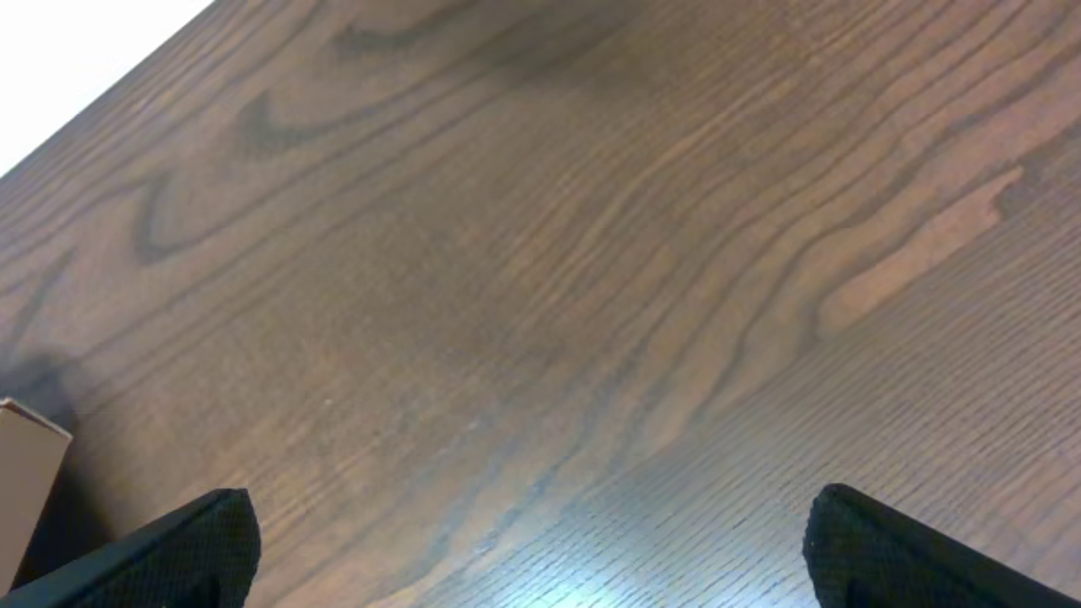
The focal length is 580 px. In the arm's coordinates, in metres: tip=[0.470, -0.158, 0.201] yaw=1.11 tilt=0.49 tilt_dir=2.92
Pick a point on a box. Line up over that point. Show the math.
Box: pixel (16, 444)
Going straight down, the gripper lands at: (580, 405)
Error right in the image ≈ -0.297 m
Error up in the image ≈ -0.023 m
Image right, in the arm's axes = (cos(yaw), sin(yaw)) = (cos(1.11), sin(1.11)) = (0.445, 0.896)
Image up, in the arm's axes = (-sin(yaw), cos(yaw)) = (-0.896, 0.445)
Move = error right × image right + error up × image up = -0.297 × (0.445, 0.896) + (-0.023) × (-0.896, 0.445) = (-0.112, -0.276) m
Goal = tip + move = (0.470, -0.158) + (-0.112, -0.276) = (0.358, -0.434) m
Distance to move = √((-0.112)² + (-0.276)²) = 0.298 m
Lined up before the move (within 0.02 m)? 0.298 ≥ 0.02, so no
